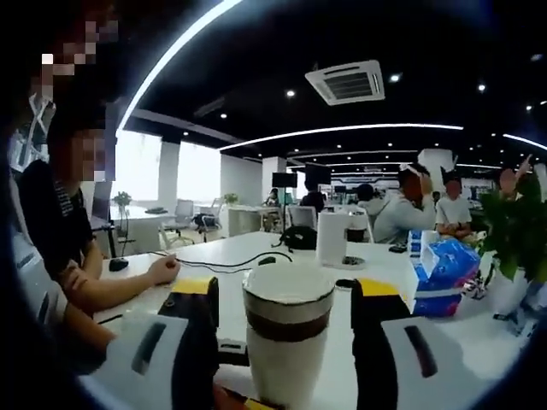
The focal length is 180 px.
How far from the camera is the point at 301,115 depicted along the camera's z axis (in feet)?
12.821

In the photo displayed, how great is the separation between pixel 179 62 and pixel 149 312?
3.155 m

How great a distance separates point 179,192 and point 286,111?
3.697 m

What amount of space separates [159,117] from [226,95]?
6.186 feet

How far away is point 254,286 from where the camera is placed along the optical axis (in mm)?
92

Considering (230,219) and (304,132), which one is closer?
(230,219)

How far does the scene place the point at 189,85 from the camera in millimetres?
2517

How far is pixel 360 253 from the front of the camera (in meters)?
0.829

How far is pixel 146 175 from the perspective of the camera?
12.176ft

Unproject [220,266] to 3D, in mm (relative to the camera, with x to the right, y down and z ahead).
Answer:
(-241, 253, 640)

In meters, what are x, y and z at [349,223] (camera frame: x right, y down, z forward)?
(0.252, 0.085, 0.652)

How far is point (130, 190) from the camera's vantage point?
3251 millimetres

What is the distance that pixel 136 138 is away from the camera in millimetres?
3313

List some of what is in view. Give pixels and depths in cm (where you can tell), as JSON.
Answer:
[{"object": "blue packet", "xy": [440, 265]}, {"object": "cup lid", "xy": [288, 295], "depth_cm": 8.7}]

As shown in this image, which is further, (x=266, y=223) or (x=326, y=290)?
(x=266, y=223)

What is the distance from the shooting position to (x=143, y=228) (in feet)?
6.928

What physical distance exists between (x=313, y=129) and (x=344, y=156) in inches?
70.30

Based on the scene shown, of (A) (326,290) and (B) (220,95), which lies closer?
(A) (326,290)
